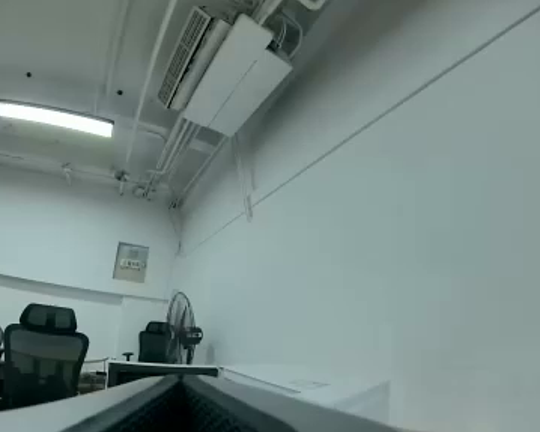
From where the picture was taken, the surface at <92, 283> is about 2.22 meters away.
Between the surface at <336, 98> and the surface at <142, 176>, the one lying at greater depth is the surface at <142, 176>.
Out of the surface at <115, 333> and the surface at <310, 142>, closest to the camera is the surface at <310, 142>.
